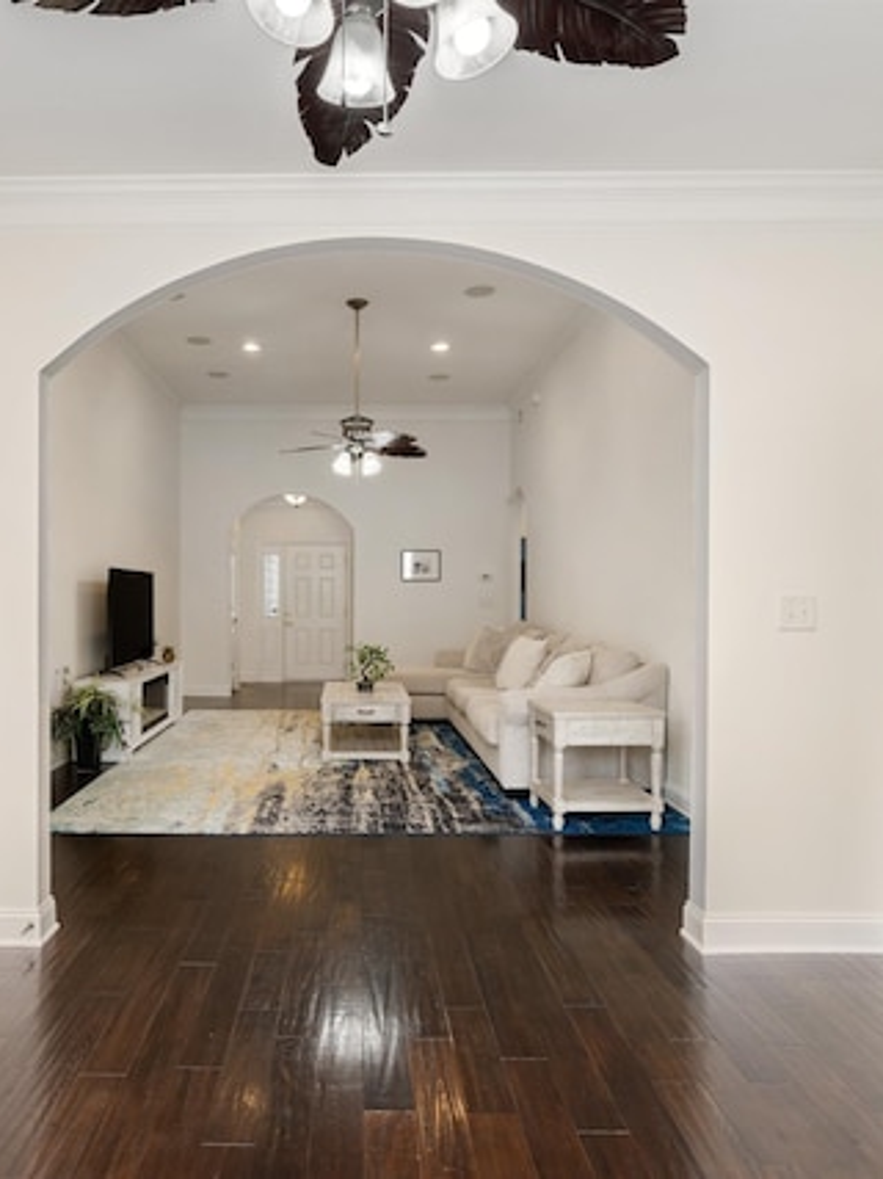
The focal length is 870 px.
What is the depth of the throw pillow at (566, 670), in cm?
572.1
